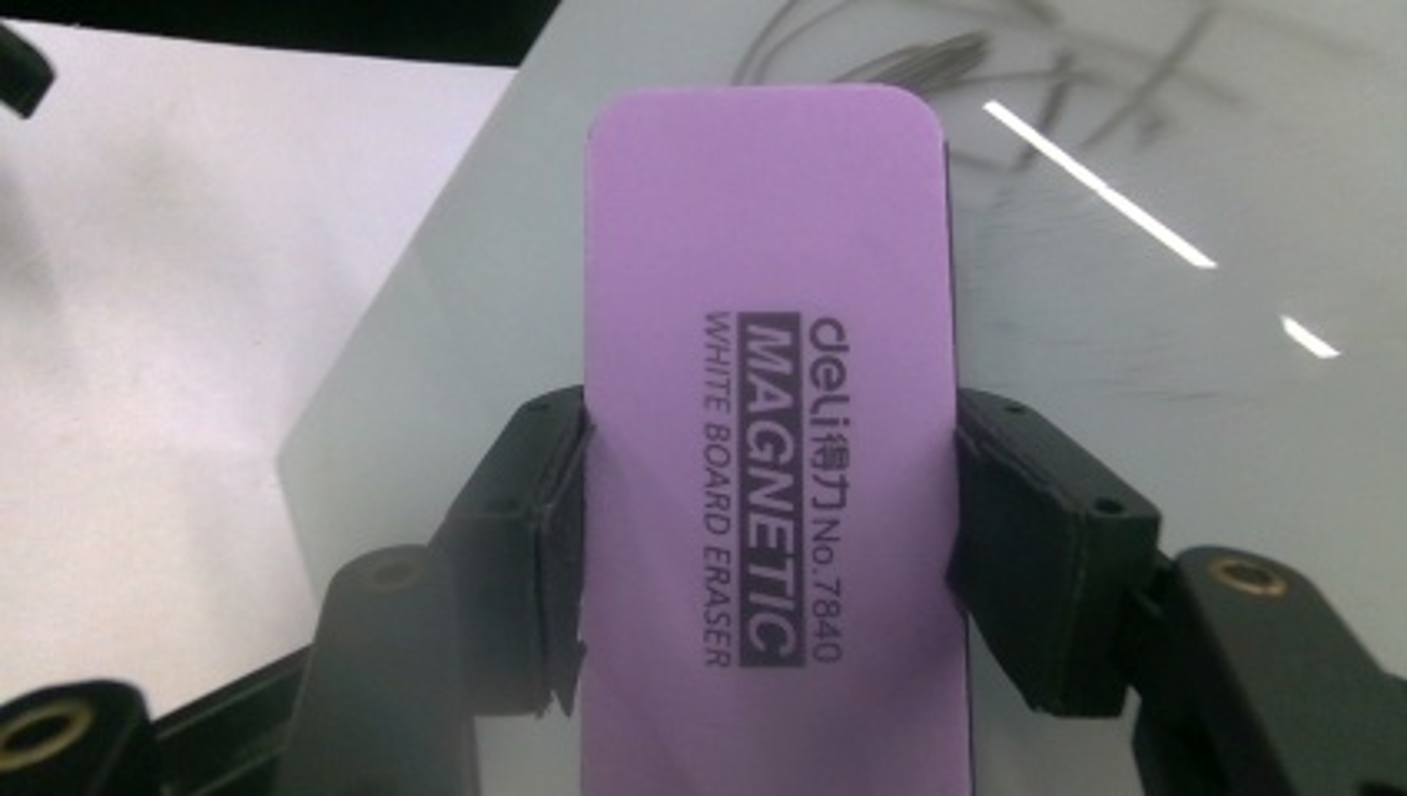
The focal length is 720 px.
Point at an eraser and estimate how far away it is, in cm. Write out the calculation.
Position in the image: (774, 631)
Endpoints: (595, 441), (950, 441)
Size in the image = 950 - 595 = 355 px
True size: about 4.2 cm
Distance from the camera = focal length * true size / size in the image = 720 * 4.2 / 355 = 8.5 cm
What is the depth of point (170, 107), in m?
0.355
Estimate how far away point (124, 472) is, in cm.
23.4
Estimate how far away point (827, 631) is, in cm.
8.2
